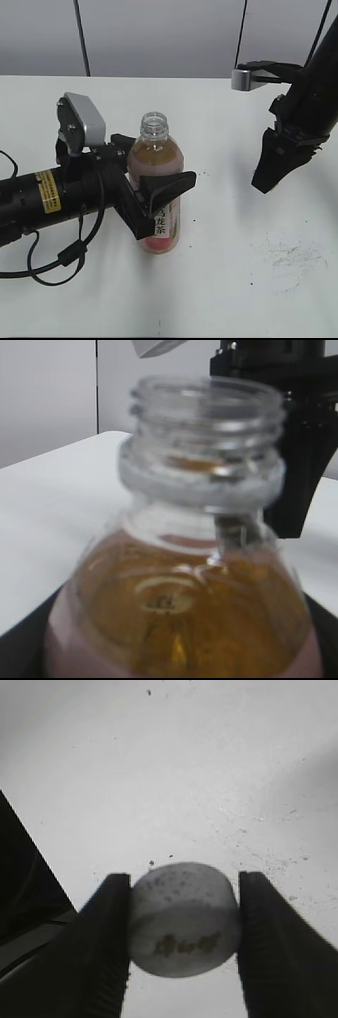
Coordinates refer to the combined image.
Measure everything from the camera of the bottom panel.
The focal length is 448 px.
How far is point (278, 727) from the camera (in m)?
0.213
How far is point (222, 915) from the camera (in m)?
0.109
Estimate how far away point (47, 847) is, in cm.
28.0
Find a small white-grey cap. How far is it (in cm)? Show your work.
Pixel: (181, 920)
Edge pixels: (184, 862), (184, 977)
Size in the image = 977 - 862 = 115 px
Real size: about 2.9 cm
Depth = focal length * real size / size in the image = 448 * 2.9 / 115 = 11.3 cm
